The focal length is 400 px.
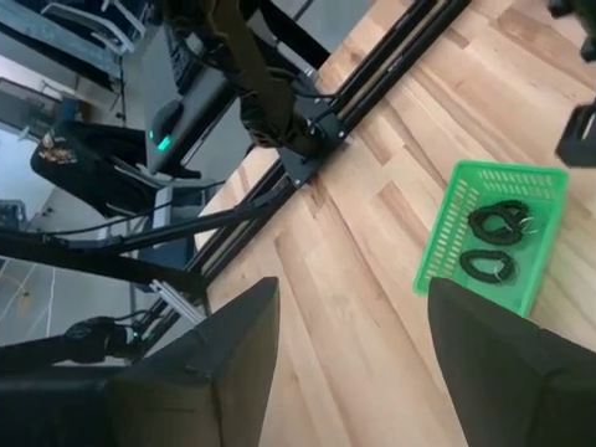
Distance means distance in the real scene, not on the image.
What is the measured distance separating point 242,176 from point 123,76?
4906 millimetres

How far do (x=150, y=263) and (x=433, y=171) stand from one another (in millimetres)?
508

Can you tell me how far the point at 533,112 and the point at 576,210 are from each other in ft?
0.425

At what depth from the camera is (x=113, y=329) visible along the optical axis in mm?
873

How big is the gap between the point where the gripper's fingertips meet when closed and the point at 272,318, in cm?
2.8

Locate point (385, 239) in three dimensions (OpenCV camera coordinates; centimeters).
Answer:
(11.9, 2.1, 53.8)

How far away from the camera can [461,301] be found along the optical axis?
0.284 feet

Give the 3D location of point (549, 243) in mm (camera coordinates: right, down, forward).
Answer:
(234, 19, 358)

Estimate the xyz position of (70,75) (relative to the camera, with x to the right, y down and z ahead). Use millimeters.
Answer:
(-2767, -1808, 5015)

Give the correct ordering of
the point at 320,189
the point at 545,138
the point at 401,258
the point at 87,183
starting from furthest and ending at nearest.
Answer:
the point at 87,183, the point at 320,189, the point at 401,258, the point at 545,138

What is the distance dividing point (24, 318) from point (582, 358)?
5.999m

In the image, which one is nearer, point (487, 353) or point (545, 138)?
point (487, 353)

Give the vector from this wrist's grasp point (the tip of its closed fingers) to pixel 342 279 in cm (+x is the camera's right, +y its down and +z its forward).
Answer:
(4.7, 6.2, 46.5)

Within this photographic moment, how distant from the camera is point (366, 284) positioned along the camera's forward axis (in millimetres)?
538

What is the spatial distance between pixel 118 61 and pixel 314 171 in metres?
5.218

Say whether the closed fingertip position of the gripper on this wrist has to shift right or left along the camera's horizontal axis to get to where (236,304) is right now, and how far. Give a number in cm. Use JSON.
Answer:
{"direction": "left", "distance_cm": 2.9}

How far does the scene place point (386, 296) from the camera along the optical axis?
51.0 cm

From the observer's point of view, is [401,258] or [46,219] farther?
[46,219]

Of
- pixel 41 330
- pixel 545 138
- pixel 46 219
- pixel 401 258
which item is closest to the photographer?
pixel 545 138

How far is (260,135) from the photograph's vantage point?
1.988 feet

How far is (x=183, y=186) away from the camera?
1777 millimetres

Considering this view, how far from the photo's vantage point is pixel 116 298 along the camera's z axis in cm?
326.9

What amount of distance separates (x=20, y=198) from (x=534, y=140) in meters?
6.192

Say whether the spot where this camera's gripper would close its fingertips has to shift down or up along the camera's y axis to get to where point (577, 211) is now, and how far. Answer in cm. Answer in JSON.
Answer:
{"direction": "up", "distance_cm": 3.1}

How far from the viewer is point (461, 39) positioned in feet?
1.786

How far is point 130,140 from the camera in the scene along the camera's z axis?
165.6 cm

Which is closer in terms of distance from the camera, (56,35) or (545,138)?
(545,138)
